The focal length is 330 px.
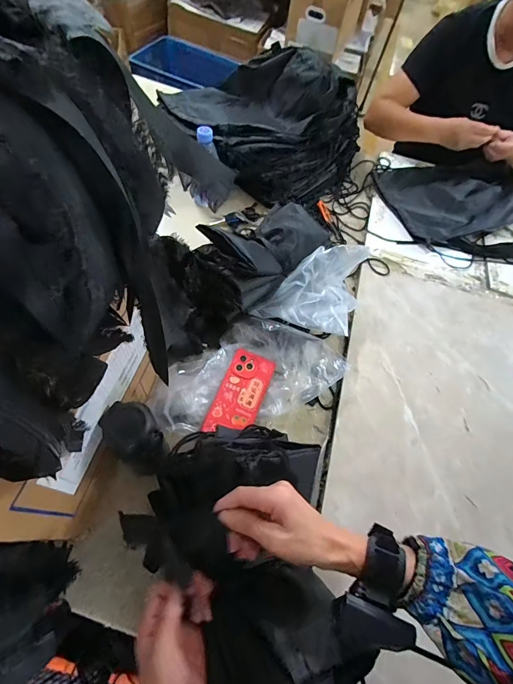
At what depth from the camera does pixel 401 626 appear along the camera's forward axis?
1.000 ft

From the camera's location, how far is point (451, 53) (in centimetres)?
87.5

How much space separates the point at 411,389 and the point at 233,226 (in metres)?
0.51

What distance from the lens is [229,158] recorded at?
2.332 ft

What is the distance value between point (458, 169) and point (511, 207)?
0.17m

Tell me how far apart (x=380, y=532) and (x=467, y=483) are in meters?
0.30

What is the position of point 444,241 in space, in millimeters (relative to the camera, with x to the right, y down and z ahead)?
(450, -242, 802)

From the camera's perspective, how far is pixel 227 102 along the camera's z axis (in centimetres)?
90.4

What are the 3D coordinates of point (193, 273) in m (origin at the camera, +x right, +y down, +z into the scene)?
(-0.114, -0.125, 0.609)

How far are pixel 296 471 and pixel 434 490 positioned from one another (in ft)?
0.94

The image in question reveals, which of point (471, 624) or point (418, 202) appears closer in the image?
point (471, 624)

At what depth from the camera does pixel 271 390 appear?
0.60m

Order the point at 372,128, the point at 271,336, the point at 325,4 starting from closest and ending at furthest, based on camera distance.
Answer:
the point at 271,336
the point at 372,128
the point at 325,4

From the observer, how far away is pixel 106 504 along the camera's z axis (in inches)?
19.08

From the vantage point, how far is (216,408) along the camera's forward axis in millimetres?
557

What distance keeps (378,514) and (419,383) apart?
0.25 meters

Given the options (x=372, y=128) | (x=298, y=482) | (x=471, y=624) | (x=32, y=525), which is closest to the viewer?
(x=471, y=624)

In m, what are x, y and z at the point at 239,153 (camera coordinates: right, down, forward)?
(-0.036, -0.404, 0.719)

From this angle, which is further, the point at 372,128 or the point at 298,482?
the point at 372,128

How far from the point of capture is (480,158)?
85.6 cm

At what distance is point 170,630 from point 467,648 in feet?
0.82

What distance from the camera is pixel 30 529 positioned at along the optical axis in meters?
0.32
